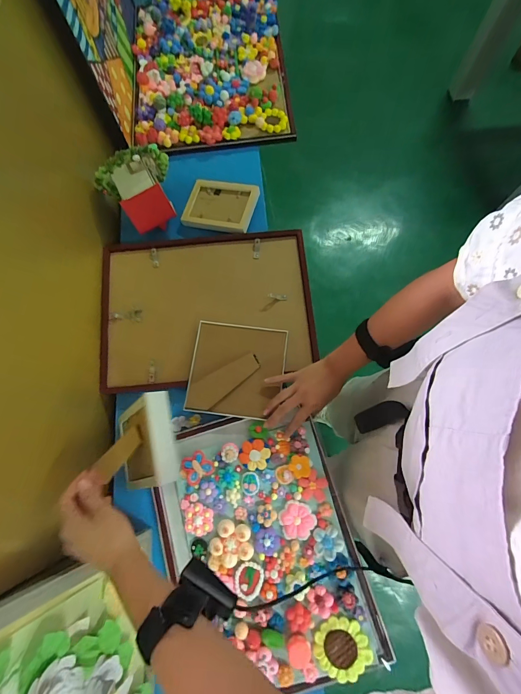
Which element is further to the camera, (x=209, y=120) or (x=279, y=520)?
(x=209, y=120)

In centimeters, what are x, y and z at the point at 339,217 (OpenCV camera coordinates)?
(38.9, -63.9, 158.9)

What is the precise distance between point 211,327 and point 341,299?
979 millimetres

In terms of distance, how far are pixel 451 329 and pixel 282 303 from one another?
390 mm

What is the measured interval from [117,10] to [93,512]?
1084 mm

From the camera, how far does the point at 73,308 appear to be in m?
0.608

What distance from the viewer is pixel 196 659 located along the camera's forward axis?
0.922 feet

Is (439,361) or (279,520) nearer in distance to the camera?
(439,361)

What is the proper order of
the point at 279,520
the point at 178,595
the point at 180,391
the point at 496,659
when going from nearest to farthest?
the point at 496,659, the point at 178,595, the point at 279,520, the point at 180,391

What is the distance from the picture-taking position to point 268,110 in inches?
30.16

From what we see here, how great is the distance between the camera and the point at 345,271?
149.8 centimetres

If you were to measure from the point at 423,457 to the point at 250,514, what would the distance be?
14.80 inches

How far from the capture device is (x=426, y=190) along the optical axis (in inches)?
63.99

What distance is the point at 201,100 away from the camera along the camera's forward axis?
777 mm

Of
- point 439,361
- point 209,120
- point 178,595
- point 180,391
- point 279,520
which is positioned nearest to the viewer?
point 439,361

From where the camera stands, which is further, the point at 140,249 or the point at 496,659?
the point at 140,249

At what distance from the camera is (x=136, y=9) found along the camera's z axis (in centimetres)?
88.4

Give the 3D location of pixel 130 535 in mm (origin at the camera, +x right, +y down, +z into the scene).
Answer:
(-151, 220, 373)

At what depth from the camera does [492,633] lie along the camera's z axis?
0.180 metres

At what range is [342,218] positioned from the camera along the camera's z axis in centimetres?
159.0

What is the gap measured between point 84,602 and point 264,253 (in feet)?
2.079

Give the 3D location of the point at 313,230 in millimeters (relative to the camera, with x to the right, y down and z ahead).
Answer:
(266, -588, 1614)

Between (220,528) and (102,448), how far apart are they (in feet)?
0.883
